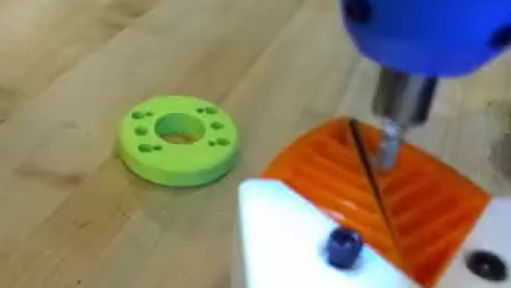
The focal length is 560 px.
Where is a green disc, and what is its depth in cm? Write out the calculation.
Pixel: (178, 135)
Endpoints: (120, 141), (237, 141)
Apparent size = 237 − 120 = 117 px
True size ≈ 8.5 cm
Distance = focal length × true size / apparent size = 560 × 8.5 / 117 = 40.7 cm
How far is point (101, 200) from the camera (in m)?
0.378
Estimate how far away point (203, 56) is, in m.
0.539
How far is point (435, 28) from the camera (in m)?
0.099
